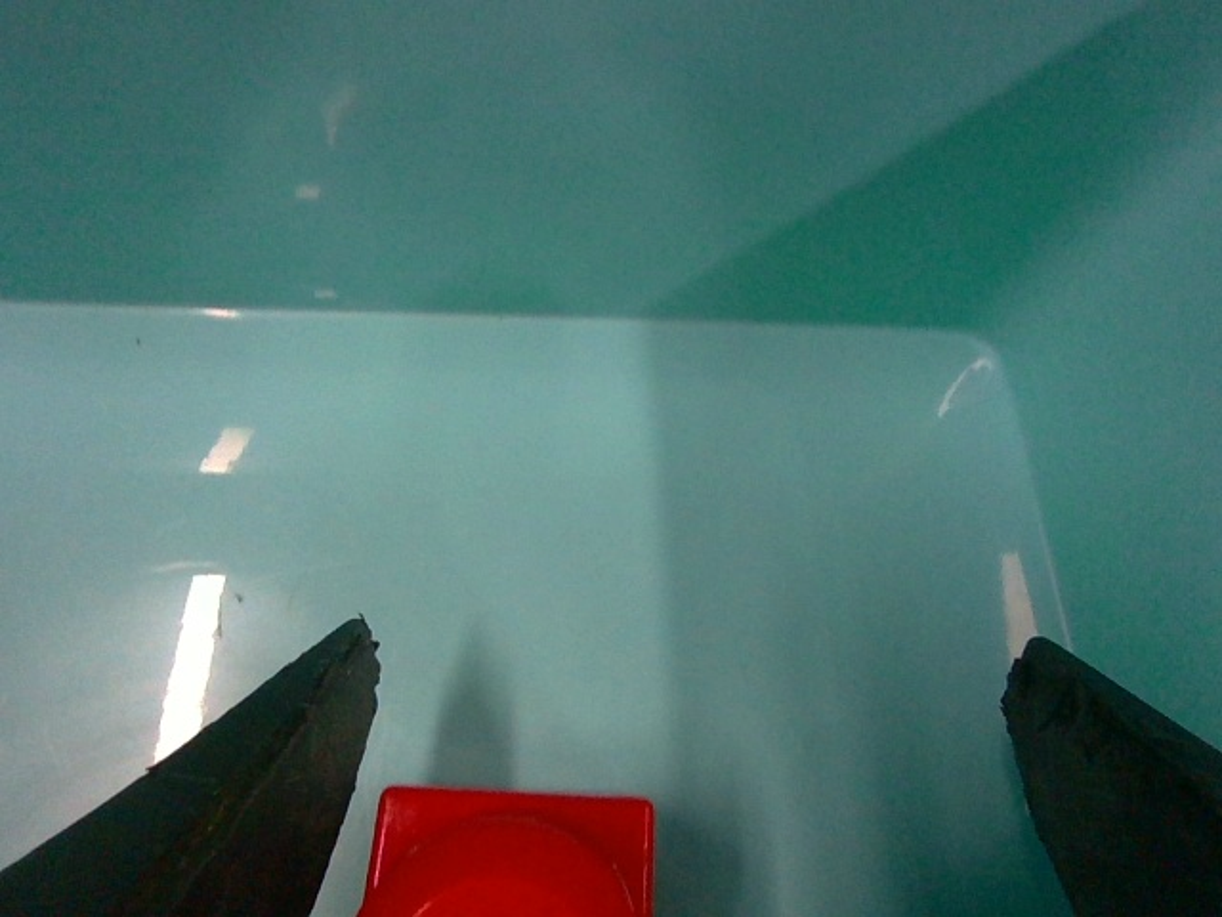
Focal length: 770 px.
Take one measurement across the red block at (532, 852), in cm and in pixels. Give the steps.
Physical size ~ 3.4 cm
Edges: (371, 852), (653, 852)
Size in the image = 653 - 371 = 282 px
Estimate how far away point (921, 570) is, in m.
0.14
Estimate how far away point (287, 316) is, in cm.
14.6
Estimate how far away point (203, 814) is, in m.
0.07
